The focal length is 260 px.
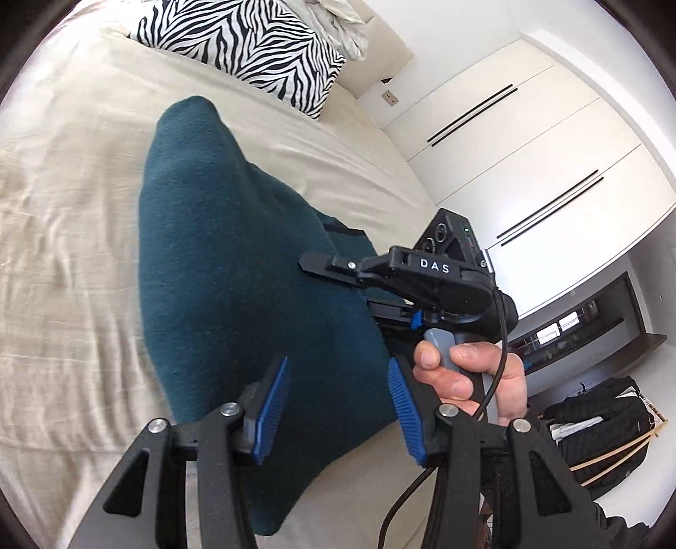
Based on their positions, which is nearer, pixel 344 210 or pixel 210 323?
pixel 210 323

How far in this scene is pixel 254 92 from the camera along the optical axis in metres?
0.411

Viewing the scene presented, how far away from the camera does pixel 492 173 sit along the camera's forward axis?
1504mm

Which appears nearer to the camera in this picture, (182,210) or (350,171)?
(182,210)

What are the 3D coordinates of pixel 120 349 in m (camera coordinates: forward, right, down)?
(0.106, -0.124, 0.033)

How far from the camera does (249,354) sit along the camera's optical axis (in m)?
0.123

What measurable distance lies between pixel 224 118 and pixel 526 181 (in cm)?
190.1

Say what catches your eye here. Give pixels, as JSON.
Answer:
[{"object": "dark teal knit sweater", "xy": [237, 270]}, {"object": "beige bed sheet", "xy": [72, 237]}, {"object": "black bag", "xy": [600, 435]}, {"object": "zebra-print pillow", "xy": [254, 42]}]

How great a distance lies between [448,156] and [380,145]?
1141 mm

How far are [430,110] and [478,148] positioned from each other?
577 millimetres

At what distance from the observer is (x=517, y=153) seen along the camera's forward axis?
1.358 m

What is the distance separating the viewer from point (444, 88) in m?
1.612

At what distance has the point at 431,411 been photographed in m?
0.076

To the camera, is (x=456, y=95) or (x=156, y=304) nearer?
(x=156, y=304)

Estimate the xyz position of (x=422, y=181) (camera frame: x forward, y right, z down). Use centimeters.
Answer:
(184.5, 66.6, -88.0)

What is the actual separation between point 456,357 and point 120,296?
217 mm

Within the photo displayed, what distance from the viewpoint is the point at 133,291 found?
12.7cm

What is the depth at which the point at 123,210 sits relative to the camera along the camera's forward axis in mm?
139
